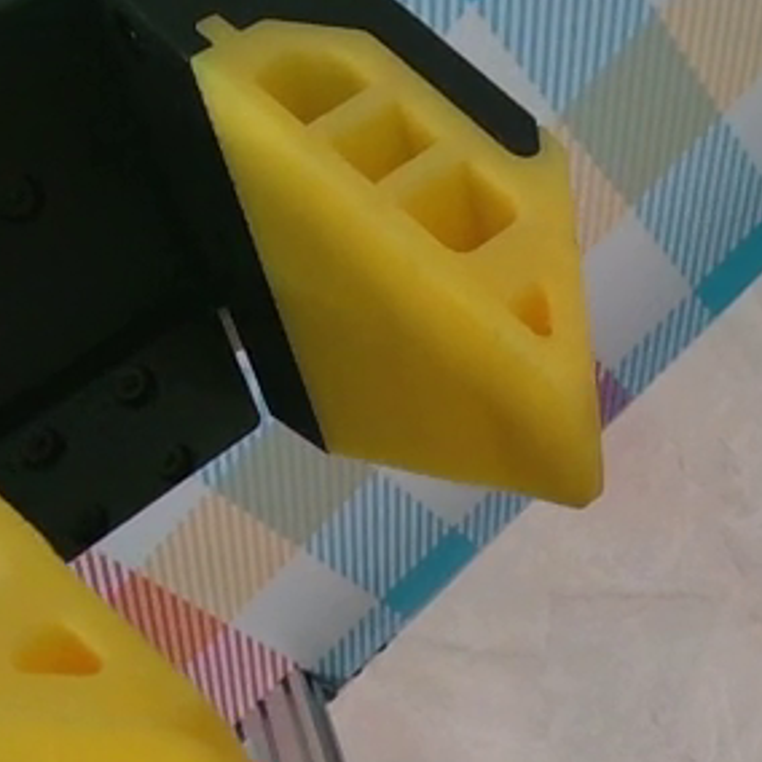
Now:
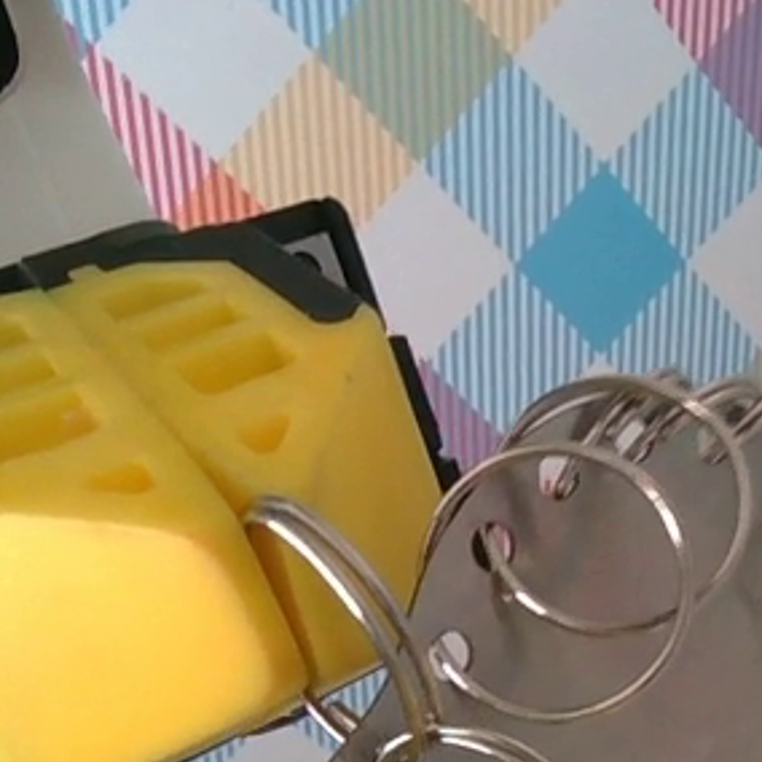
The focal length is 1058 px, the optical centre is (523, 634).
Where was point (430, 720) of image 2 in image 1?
moved
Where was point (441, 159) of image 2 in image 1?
out of view
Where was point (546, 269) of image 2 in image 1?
out of view
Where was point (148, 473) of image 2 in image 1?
moved
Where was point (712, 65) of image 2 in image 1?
out of view
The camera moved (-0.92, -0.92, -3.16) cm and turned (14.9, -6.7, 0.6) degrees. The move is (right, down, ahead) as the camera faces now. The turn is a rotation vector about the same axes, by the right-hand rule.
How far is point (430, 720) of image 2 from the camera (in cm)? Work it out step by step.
Match in image 1: it moved, so can't triangulate
Depth ≈ 9.3 cm
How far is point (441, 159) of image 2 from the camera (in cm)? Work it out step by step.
Match in image 1: out of view, so can't triangulate
Depth ≈ 66.5 cm
